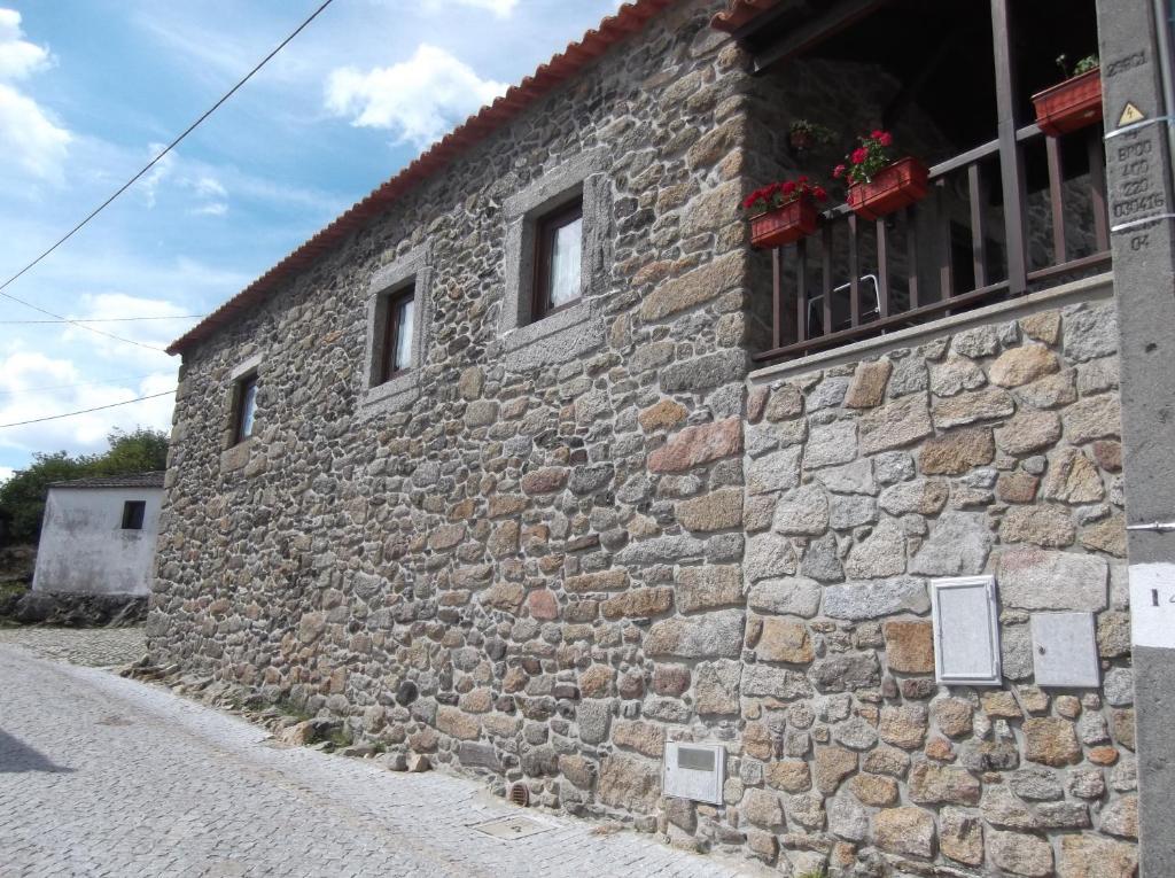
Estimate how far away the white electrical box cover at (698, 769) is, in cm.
438.3
